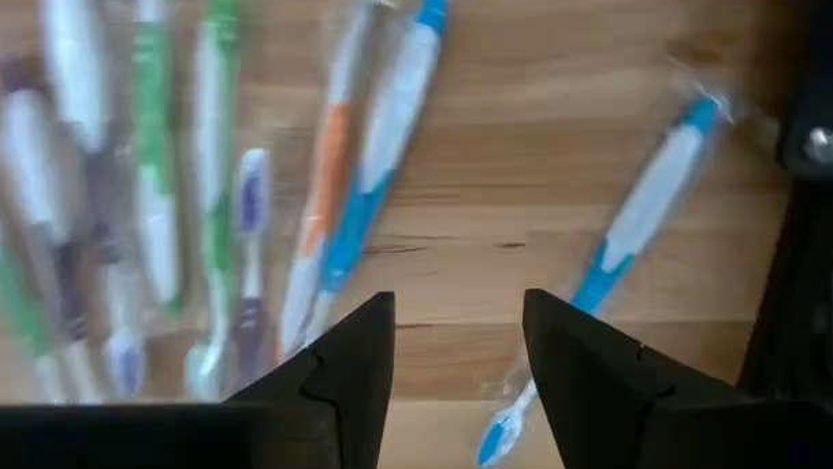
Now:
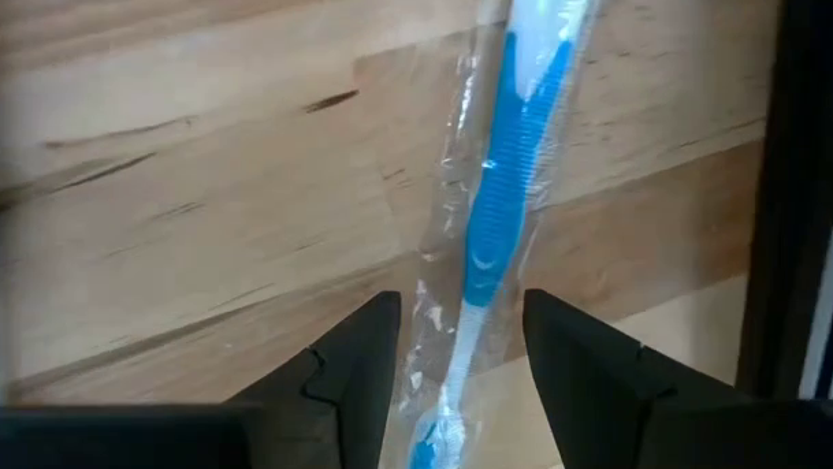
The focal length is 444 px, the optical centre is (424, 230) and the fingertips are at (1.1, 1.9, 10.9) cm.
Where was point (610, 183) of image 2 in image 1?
[646, 319]
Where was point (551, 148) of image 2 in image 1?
[615, 292]
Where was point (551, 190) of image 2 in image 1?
[609, 314]
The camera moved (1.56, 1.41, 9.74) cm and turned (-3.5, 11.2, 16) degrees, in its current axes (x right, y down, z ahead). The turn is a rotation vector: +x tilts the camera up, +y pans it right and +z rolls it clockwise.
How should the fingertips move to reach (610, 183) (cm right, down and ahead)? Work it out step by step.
In image 1: (646, 319)
Lens distortion: small
With the camera's turn undone = (646, 319) rotated by (3.5, -11.2, -16) degrees = (557, 238)
Parallax in y = 238 - 183 = 55 px
Pixels from centre = 238 - 230 = 8 px
Depth = (focal length × move down - pixels from centre × move ahead) / parallax = (444 × 1.41 - 8 × 9.74) / 55 = (626.04 - 77.92) / 55 = 548.12 / 55 = 10.0 cm
Right of the camera = (x - centre x) × depth / focal length = (610 - 424) × 10.0 / 444 = 4.2 cm
Down from the camera = (y - centre y) × depth / focal length = (183 - 230) × 10.0 / 444 = -1.1 cm
From the fingertips = (right, down, depth) - fingertips = (4.2, -1.1, 10.0) - (1.1, 1.9, 10.9) = (3.1, -3.0, -0.9) cm
Would closing now pinch that exact spot? no
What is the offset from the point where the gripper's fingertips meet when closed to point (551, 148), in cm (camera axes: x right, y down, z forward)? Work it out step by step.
In image 1: (615, 292)
Lens distortion: small
With the camera's turn undone = (615, 292) rotated by (3.5, -11.2, -16) degrees = (525, 222)
Parallax in y = 222 - 148 = 74 px
Pixels from centre = 222 - 230 = -8 px
Depth = (focal length × move down - pixels from centre × move ahead) / parallax = (444 × 1.41 - (-8) × 9.74) / 74 = (626.04 - (-77.92)) / 74 = 703.96 / 74 = 9.5 cm
Right of the camera = (x - centre x) × depth / focal length = (551 - 424) × 9.5 / 444 = 2.7 cm
Down from the camera = (y - centre y) × depth / focal length = (148 - 230) × 9.5 / 444 = -1.8 cm
From the fingertips = (right, down, depth) - fingertips = (2.7, -1.8, 9.5) - (1.1, 1.9, 10.9) = (1.6, -3.7, -1.4) cm
Would closing now pinch that exact spot? no
